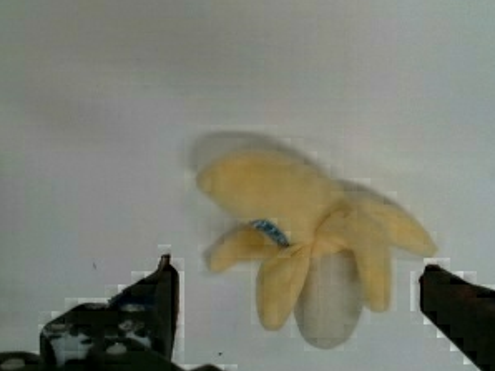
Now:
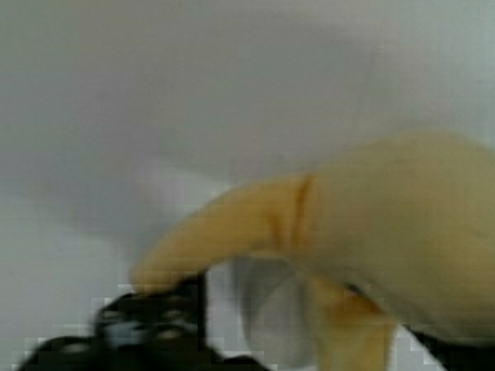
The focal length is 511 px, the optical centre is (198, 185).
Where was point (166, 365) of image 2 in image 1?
on the gripper
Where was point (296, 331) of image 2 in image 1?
[228, 237]
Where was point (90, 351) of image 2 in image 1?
on the gripper
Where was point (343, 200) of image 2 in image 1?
[236, 157]
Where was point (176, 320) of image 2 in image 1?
on the gripper
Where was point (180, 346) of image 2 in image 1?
on the gripper
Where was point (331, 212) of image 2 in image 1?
[230, 164]
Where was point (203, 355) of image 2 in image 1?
on the gripper
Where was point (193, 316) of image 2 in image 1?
on the gripper
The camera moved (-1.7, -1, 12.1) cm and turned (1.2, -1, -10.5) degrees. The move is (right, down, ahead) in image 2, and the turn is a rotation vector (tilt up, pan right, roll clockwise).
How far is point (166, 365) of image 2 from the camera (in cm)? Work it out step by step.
In image 1: it moves with the camera, so can't triangulate
Depth ≈ 9.6 cm
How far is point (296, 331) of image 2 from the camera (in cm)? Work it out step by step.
In image 1: (228, 237)
Lens distortion: small
Corrected for the turn = (228, 237) rotated by (-1.2, 1, 10.5) degrees = (226, 253)
Shift in y = 253 - 331 = -78 px
Pixels from centre = 253 - 185 = 68 px
Depth = (focal length * move down - pixels from centre * move ahead) / shift = (511 * (-1) - 68 * 12.1) / (-78) = (-511 - 822.8) / (-78) = -1333.8 / (-78) = 17.1 cm
